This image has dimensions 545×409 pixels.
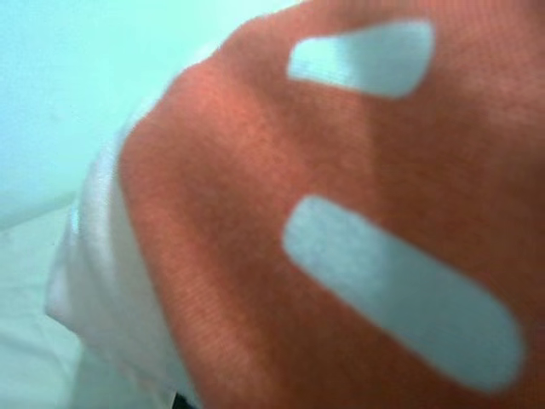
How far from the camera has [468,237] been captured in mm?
46

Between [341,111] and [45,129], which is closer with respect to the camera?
[341,111]

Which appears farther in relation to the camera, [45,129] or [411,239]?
[45,129]

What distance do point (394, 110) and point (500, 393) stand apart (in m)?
0.056

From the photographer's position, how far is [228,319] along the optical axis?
5.3cm

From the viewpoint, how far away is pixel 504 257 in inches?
1.74

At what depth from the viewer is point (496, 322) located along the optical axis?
0.207 feet

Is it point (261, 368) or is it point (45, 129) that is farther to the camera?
point (45, 129)

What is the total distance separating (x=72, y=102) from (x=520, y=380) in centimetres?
78.5

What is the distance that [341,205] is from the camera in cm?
5.0

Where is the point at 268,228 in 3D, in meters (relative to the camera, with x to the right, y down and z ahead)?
(-0.001, 0.004, 0.052)

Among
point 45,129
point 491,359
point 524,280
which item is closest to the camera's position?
point 524,280

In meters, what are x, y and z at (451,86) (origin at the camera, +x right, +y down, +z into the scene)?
(0.025, -0.016, 0.047)

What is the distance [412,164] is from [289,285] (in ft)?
0.081

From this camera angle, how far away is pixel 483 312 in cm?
4.3

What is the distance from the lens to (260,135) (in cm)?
5.5

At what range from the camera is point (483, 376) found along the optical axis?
0.064 meters

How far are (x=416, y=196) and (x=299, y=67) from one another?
0.026 metres

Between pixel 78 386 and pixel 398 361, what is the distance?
526mm

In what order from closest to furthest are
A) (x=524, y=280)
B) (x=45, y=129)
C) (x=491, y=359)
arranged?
(x=524, y=280) → (x=491, y=359) → (x=45, y=129)

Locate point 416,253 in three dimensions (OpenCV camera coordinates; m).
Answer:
(0.019, 0.007, 0.046)

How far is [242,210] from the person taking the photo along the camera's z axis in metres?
0.054
